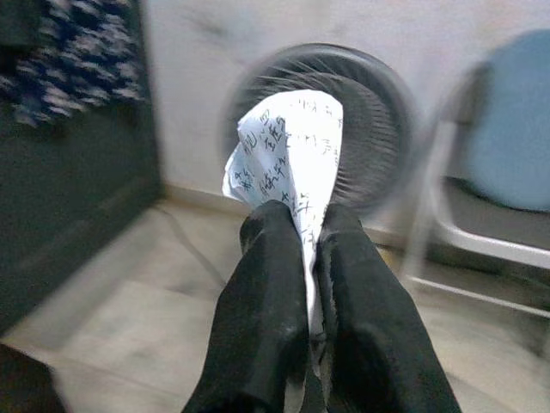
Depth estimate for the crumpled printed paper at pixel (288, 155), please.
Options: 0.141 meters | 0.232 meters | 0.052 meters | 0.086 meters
0.086 meters
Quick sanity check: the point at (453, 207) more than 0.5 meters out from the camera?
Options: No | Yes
Yes
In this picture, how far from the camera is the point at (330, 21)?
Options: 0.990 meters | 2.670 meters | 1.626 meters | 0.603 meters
0.990 meters
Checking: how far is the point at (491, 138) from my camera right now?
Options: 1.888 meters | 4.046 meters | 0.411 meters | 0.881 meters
0.881 meters
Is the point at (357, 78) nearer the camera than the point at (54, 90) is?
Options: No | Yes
Yes
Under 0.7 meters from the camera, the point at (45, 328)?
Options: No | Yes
No
